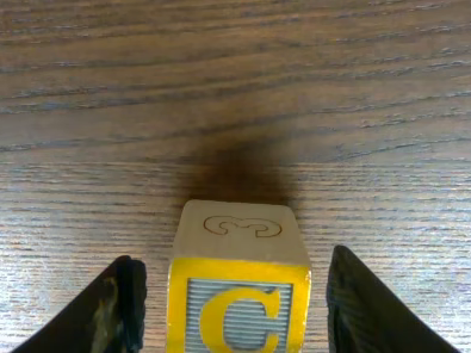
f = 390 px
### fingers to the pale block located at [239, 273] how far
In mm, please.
17mm.

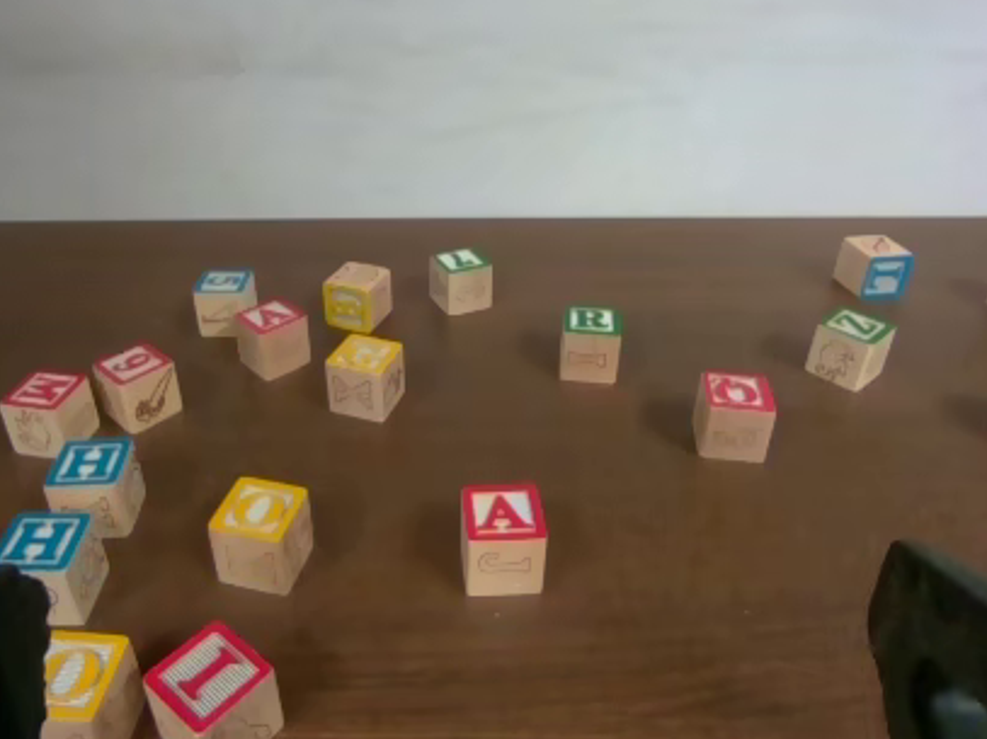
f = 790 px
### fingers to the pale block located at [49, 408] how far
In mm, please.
320mm.

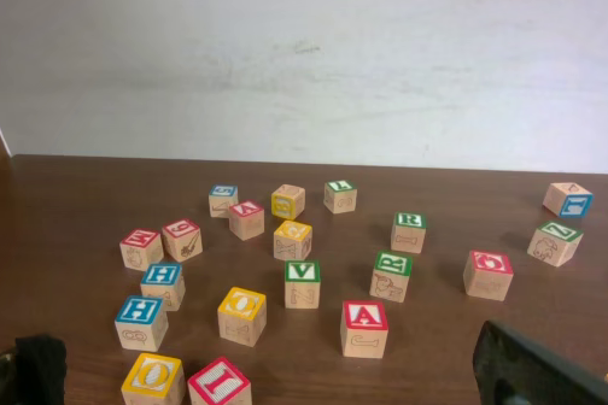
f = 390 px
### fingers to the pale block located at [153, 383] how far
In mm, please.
185mm.

